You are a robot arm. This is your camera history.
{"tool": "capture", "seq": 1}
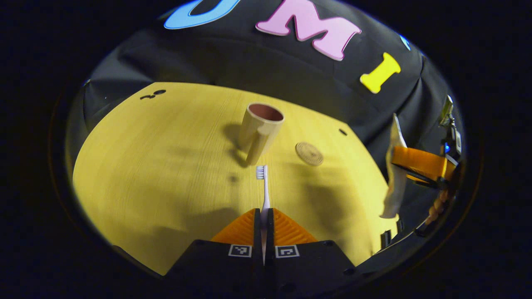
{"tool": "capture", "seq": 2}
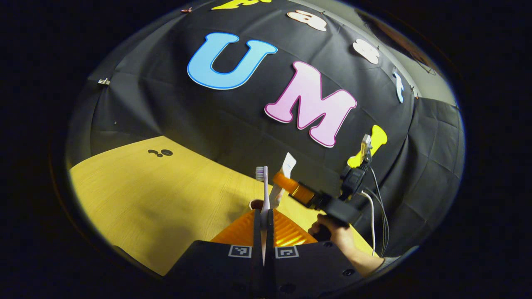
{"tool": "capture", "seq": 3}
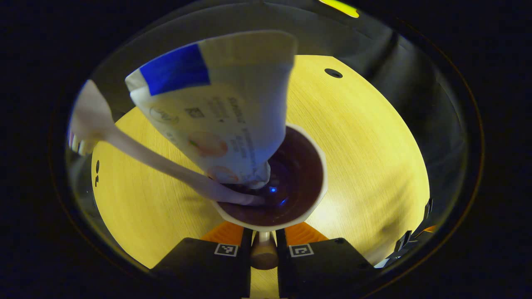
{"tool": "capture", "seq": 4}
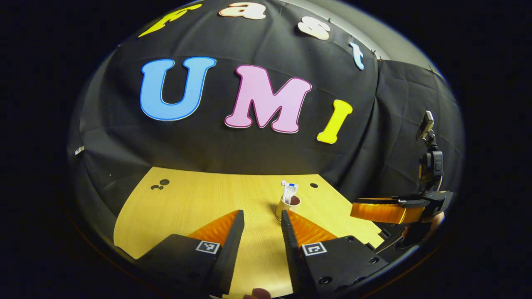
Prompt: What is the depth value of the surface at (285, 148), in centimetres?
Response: 69.3

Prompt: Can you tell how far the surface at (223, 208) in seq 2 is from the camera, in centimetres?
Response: 33.7

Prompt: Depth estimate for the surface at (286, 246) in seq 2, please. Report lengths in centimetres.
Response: 6.3

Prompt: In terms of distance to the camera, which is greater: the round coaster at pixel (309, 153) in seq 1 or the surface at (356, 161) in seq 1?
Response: surface at (356, 161) in seq 1

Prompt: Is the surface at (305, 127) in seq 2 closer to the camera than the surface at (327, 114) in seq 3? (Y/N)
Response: N

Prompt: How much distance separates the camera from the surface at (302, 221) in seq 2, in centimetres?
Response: 42.5

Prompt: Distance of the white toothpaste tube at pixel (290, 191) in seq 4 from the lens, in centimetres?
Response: 45.9

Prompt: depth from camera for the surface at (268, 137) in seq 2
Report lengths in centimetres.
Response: 53.6

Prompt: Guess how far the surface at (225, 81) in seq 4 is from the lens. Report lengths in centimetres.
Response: 42.9

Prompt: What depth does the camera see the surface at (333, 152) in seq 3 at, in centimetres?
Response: 18.2

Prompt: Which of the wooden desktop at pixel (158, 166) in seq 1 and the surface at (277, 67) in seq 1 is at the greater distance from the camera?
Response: surface at (277, 67) in seq 1

